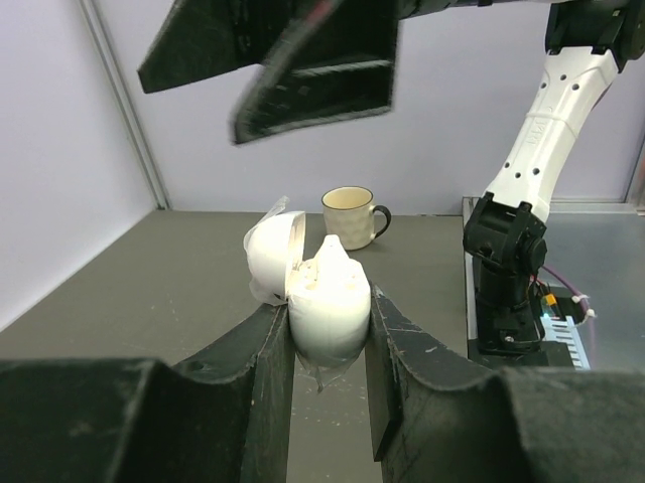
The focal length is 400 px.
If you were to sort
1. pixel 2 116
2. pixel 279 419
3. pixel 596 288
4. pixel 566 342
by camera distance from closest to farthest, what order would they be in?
pixel 279 419 → pixel 566 342 → pixel 596 288 → pixel 2 116

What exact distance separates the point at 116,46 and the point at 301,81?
853 millimetres

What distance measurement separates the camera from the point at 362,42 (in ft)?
0.589

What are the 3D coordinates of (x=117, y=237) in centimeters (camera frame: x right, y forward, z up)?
(-46.6, 86.7, 0.9)

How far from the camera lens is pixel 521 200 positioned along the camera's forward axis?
17.26 inches

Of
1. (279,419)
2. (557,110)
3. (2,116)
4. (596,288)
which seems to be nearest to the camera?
(279,419)

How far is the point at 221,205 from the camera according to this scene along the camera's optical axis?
97.5 centimetres

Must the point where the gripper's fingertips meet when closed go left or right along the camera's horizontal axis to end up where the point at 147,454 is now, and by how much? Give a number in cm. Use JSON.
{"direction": "left", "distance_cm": 1.7}

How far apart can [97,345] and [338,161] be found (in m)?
0.548

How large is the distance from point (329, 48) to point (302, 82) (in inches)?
0.73

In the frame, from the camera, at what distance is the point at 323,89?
0.178m

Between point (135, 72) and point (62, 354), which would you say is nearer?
point (62, 354)

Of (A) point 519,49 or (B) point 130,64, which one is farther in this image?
(B) point 130,64

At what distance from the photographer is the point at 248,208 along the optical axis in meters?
0.955

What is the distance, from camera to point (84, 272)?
29.49 inches

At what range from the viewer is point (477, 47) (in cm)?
66.5

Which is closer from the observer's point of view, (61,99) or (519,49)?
(519,49)

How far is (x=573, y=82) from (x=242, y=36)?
1.212 feet

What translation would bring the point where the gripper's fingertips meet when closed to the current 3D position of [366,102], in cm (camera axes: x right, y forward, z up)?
(1.8, 4.3, 8.8)

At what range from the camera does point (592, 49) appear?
1.361 feet

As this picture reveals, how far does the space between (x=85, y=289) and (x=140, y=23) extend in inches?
21.01

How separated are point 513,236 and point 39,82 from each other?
820mm

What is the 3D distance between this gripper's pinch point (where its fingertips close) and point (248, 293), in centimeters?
50.3

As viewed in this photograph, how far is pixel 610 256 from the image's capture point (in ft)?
1.987

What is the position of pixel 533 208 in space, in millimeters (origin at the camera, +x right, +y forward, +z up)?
(228, 434, 37)

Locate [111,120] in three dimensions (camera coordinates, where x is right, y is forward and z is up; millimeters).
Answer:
(-475, 856, 268)

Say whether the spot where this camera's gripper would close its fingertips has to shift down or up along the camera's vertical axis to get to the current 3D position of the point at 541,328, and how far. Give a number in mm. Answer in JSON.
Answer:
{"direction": "down", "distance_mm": 90}
